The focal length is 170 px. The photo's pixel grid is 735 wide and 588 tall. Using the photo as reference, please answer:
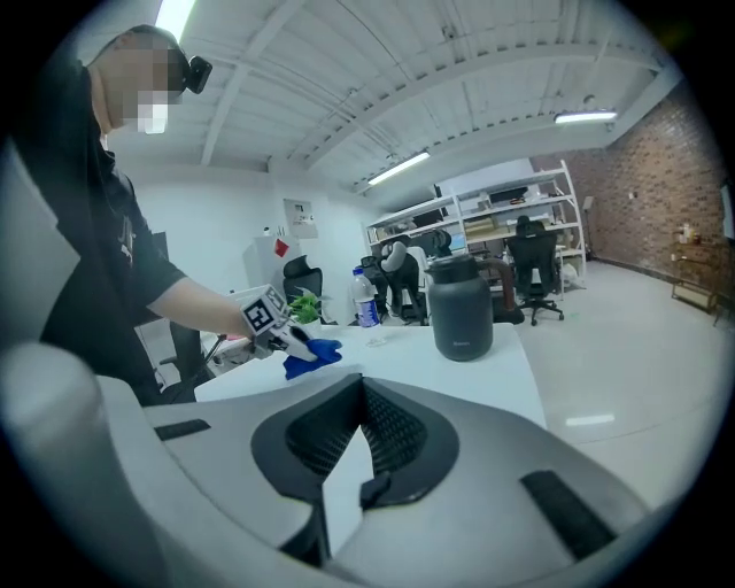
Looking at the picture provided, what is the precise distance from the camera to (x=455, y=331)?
31.7 cm

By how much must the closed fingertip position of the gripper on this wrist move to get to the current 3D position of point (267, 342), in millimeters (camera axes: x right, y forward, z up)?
(-205, 221, -60)

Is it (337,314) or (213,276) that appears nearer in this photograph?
(213,276)

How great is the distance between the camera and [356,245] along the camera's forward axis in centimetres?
342.2

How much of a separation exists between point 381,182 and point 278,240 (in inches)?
117.12

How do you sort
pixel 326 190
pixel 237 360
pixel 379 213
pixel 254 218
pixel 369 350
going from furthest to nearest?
pixel 379 213 → pixel 326 190 → pixel 254 218 → pixel 237 360 → pixel 369 350

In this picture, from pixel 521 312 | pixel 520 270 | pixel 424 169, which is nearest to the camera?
pixel 521 312

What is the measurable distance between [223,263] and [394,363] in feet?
7.143

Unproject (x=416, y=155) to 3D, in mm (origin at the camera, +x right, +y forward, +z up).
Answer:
(743, 2196, 2029)

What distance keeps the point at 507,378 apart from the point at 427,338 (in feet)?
0.805

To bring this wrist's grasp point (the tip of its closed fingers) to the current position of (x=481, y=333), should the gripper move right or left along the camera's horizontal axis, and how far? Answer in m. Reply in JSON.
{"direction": "right", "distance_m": 0.235}

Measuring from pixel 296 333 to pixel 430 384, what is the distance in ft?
1.042

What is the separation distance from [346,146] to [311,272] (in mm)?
2177

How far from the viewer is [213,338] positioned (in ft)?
3.161

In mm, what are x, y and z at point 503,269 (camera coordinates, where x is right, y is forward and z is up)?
(273, 294, 40)

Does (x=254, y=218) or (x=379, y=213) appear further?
(x=379, y=213)

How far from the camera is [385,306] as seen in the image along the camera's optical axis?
9.827 feet

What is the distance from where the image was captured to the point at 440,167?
10.053ft

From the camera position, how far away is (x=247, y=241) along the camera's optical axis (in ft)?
6.130

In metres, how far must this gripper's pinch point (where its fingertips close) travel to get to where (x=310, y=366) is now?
0.322

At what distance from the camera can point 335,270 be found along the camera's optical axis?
2.839m

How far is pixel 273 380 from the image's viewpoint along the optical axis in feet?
1.352

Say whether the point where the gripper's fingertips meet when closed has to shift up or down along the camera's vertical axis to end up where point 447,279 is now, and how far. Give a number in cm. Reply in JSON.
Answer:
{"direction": "up", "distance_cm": 7.2}

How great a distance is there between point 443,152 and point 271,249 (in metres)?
3.151

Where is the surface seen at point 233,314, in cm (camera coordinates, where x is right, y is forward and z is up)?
(-28.3, 31.3, -5.3)

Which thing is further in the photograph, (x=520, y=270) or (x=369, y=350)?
(x=520, y=270)

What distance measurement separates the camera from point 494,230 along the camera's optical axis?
2.309 meters
